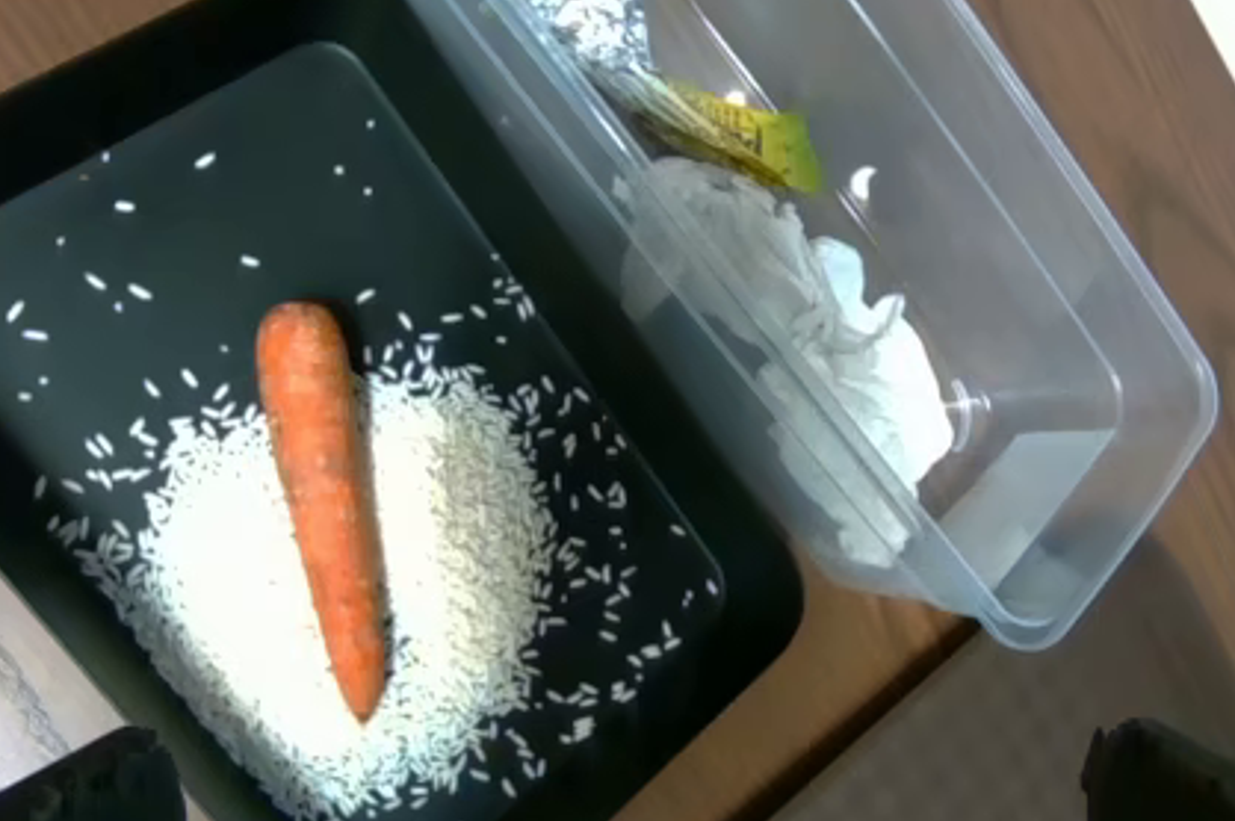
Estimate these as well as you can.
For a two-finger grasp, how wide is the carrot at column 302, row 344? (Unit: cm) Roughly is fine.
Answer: About 2 centimetres
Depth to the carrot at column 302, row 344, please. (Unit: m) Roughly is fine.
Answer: About 0.29 metres
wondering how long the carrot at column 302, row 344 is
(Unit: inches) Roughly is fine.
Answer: About 5 inches
